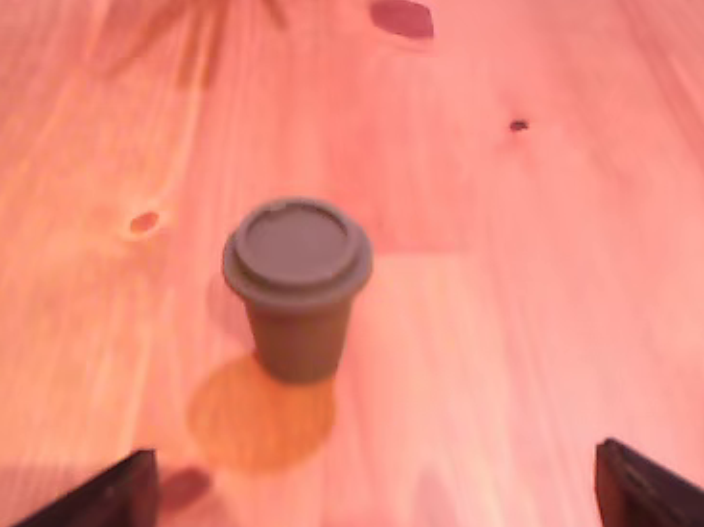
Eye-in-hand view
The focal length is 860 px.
**The point at x=699, y=453: less than 40 cm from camera? (Y/N)**
Y

**I'm trying to tell which is farther from the camera, the point at x=386, y=8 or the point at x=250, y=349.**
The point at x=386, y=8

**Straight-line distance, the point at x=187, y=428 to the point at x=250, y=349?**
Roughly 3.0 cm

**The point at x=187, y=428 — depth?**
Roughly 21.7 cm

**which one closer to camera, the point at x=561, y=422 or the point at x=123, y=282?**
The point at x=561, y=422

